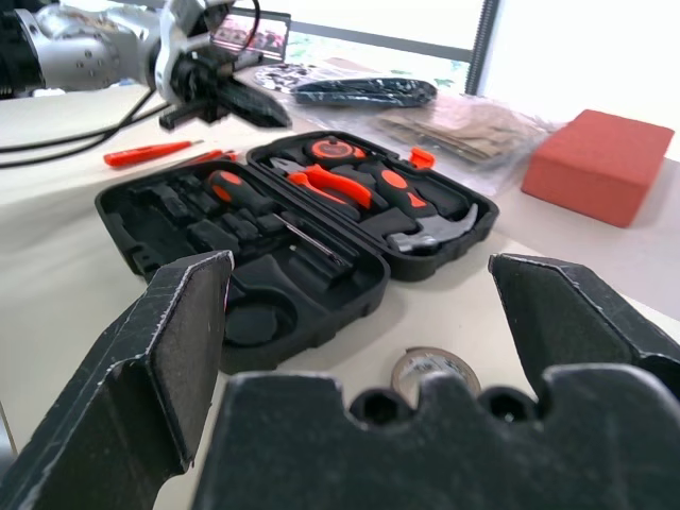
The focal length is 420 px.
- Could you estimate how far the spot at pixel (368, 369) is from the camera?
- about 0.258m
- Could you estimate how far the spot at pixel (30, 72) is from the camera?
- about 0.324m
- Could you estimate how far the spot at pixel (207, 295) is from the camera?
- about 0.083m
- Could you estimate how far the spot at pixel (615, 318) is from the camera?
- about 0.063m
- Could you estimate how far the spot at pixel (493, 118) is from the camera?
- about 0.596m
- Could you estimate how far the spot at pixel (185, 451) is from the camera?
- about 0.067m
